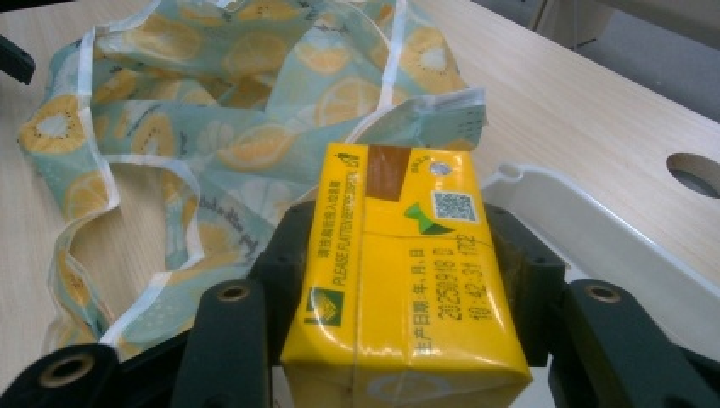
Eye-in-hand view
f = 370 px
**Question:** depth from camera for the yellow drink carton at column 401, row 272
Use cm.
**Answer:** 7.9 cm

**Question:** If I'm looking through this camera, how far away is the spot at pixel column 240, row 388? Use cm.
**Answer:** 4.9 cm

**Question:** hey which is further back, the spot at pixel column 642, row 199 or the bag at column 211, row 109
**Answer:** The spot at pixel column 642, row 199

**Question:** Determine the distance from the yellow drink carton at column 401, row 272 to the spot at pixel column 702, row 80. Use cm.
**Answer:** 227.3 cm

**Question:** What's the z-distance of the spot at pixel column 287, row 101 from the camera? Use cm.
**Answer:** 18.7 cm

